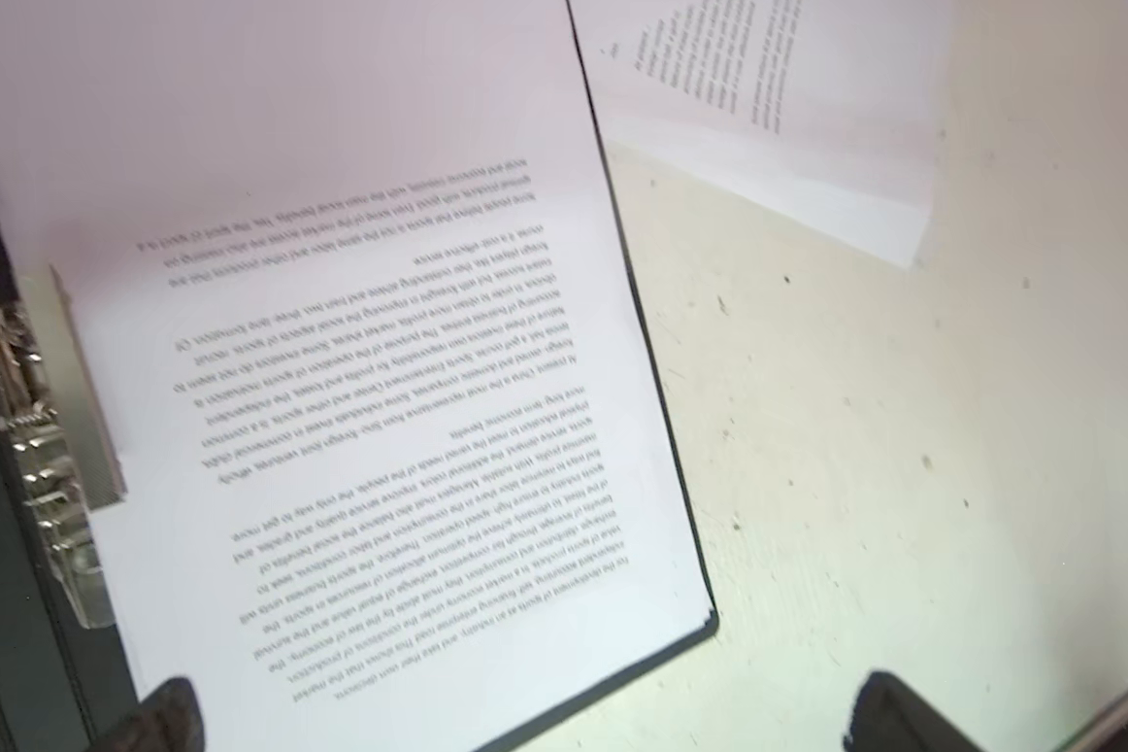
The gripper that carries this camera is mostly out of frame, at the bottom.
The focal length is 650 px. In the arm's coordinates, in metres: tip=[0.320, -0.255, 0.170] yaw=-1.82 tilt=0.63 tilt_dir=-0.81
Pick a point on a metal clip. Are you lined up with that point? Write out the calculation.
Metal clip: at (51, 425)
Where the gripper would land, going straight down: (357, 521)
Gap right in the picture ≈ -0.096 m
Gap up in the picture ≈ 0.035 m
Picture right, in the arm's axes = (cos(yaw), sin(yaw)) = (cos(-1.82), sin(-1.82)) = (-0.247, -0.969)
Picture up, in the arm's axes = (-sin(yaw), cos(yaw)) = (0.969, -0.247)
Move = gap right × picture right + gap up × picture up = -0.096 × (-0.247, -0.969) + 0.035 × (0.969, -0.247) = (0.058, 0.084) m
Target = tip + move = (0.320, -0.255) + (0.058, 0.084) = (0.378, -0.171) m
Length of the move = √(0.058² + 0.084²) = 0.102 m
Lined up (within 0.02 m)? 0.102 ≥ 0.02, so no
